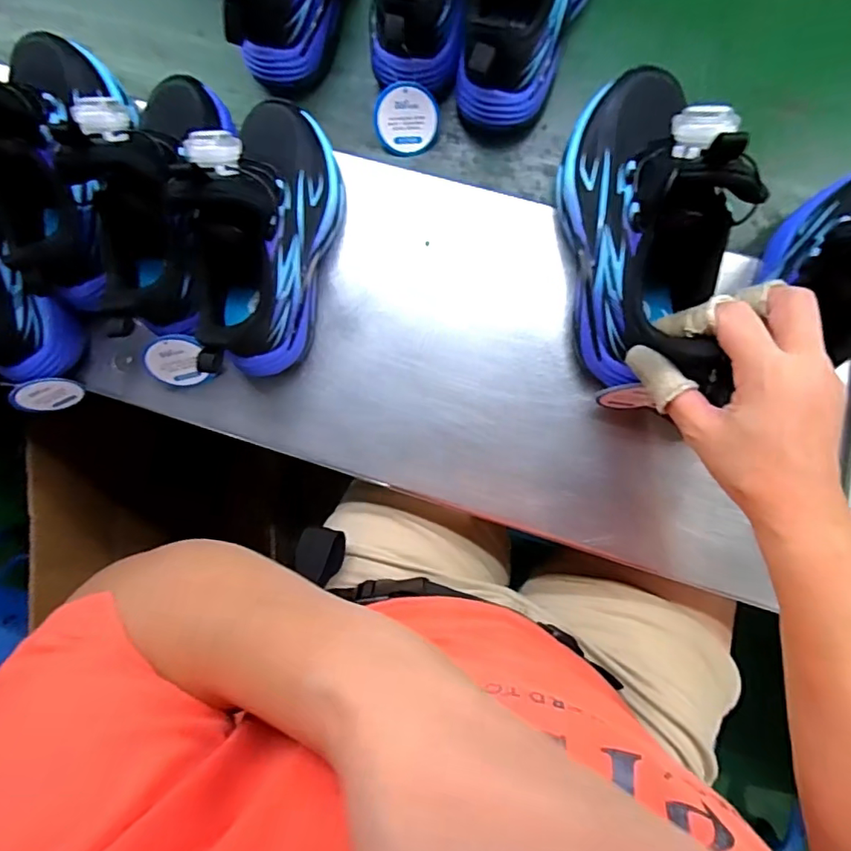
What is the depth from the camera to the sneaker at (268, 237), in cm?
36.5
